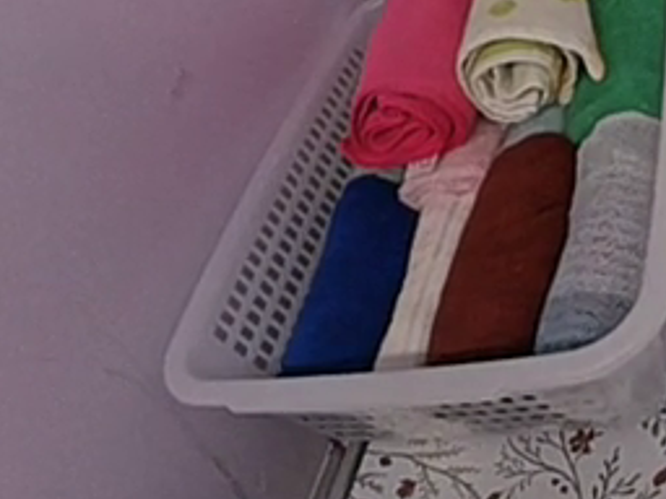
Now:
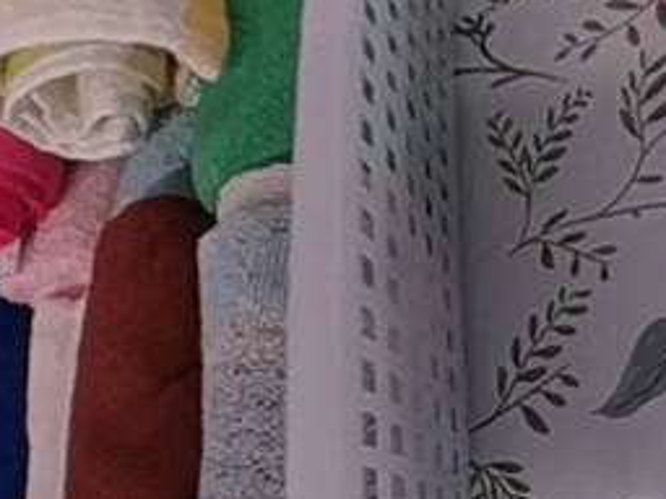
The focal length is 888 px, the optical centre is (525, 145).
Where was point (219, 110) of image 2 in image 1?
[591, 99]
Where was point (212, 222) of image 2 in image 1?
[579, 145]
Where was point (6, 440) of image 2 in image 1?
[391, 261]
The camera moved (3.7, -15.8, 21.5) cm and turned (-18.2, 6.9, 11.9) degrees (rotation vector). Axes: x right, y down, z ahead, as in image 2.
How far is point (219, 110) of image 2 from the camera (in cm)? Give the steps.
Same point in image 1: (591, 99)
Lens distortion: too large to triangulate
Depth ≈ 21.0 cm
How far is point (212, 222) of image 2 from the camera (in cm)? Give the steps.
Same point in image 1: (579, 145)
Lens distortion: too large to triangulate
Depth ≈ 21.0 cm
